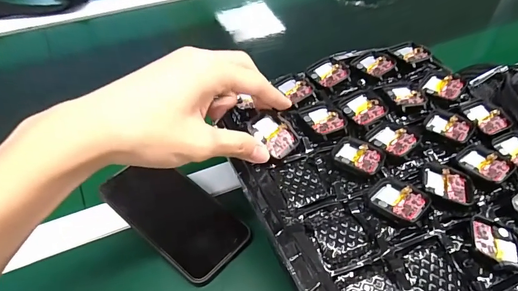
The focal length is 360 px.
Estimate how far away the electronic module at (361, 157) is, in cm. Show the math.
Edges: (334, 148), (381, 165)
Real span across the line of sight ≈ 4.4 cm
Span in the image = √((381 - 334)² + (165 - 148)²) = 50 px
Depth = focal length · real span / span in the image = 360 · 4.4 / 50 = 31.7 cm
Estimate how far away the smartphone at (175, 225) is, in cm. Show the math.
Edges: (126, 167), (228, 263)
Real span across the line of sight ≈ 14.6 cm
Span in the image = √((228 - 126)² + (263 - 167)²) = 140 px
Depth = focal length · real span / span in the image = 360 · 14.6 / 140 = 37.5 cm
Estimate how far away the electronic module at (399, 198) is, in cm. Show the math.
Edges: (374, 189), (423, 213)
Real span across the line of sight ≈ 4.3 cm
Span in the image = √((423 - 374)² + (213 - 189)²) = 55 px
Depth = focal length · real span / span in the image = 360 · 4.3 / 55 = 28.1 cm
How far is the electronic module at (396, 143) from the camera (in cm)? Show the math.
Edges: (377, 128), (412, 150)
Real span across the line of sight ≈ 3.8 cm
Span in the image = √((412 - 377)² + (150 - 128)²) = 41 px
Depth = focal length · real span / span in the image = 360 · 3.8 / 41 = 33.4 cm
